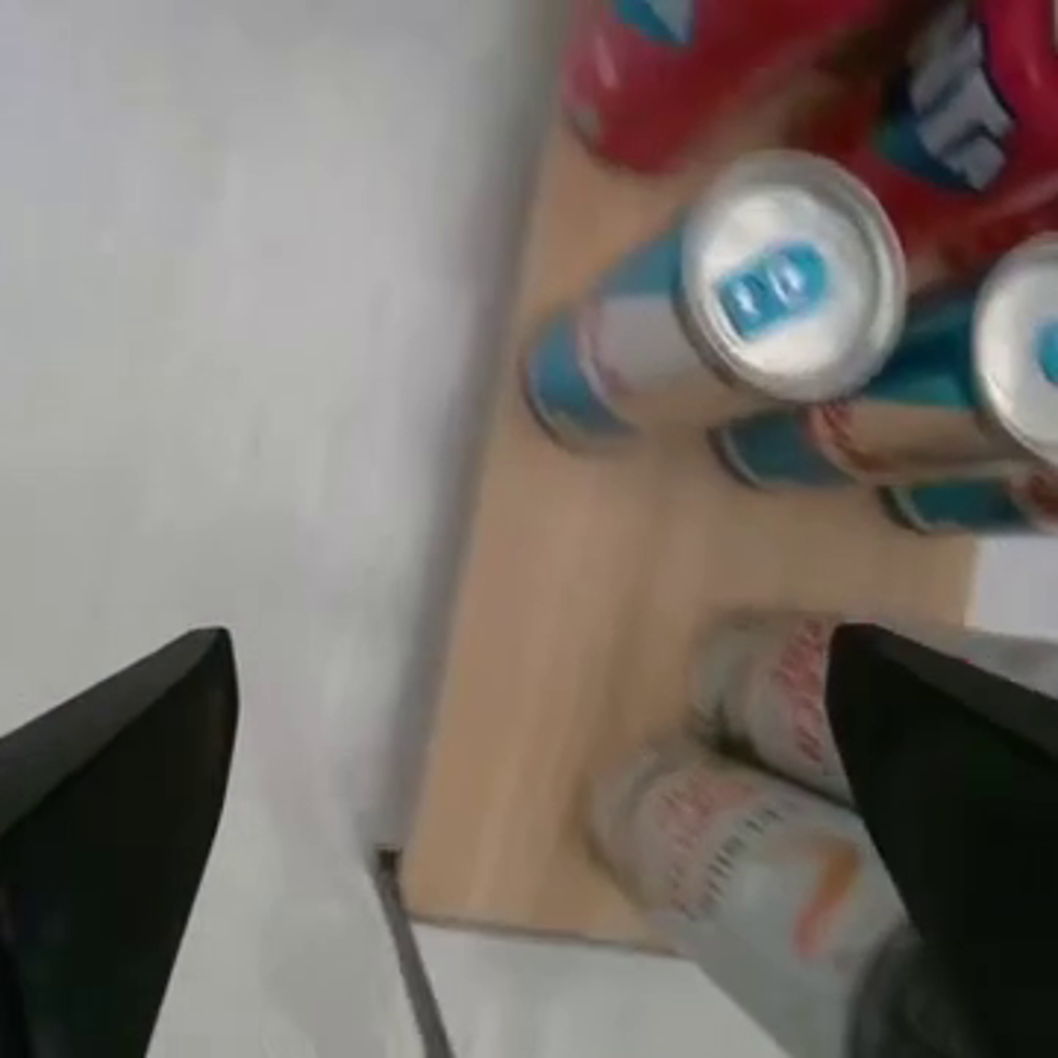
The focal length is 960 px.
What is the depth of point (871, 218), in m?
0.207
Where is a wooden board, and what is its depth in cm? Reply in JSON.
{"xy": [618, 548], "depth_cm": 33.2}
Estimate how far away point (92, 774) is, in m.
0.071
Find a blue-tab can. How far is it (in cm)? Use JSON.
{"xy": [736, 321], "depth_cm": 20.2}
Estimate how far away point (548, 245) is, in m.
0.328
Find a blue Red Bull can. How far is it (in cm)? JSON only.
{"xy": [1024, 380], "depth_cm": 21.4}
